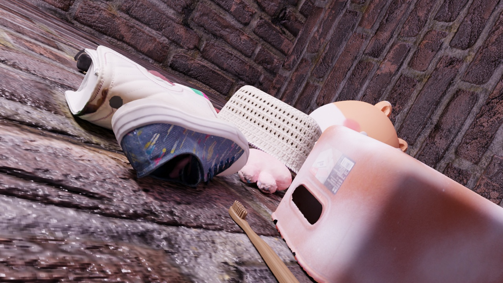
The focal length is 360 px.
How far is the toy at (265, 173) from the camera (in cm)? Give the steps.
Opposite edges: (246, 161), (290, 184)
Actual size ≈ 8.6 cm
Apparent size = √((290 - 246)² + (184 - 161)²) = 50 px
Distance = focal length × actual size / apparent size = 360 × 8.6 / 50 = 61.9 cm
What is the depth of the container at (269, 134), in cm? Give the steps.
Opposite edges: (229, 99), (311, 149)
Actual size ≈ 21.1 cm
Apparent size = √((311 - 229)² + (149 - 99)²) = 96 px
Distance = focal length × actual size / apparent size = 360 × 21.1 / 96 = 79.1 cm
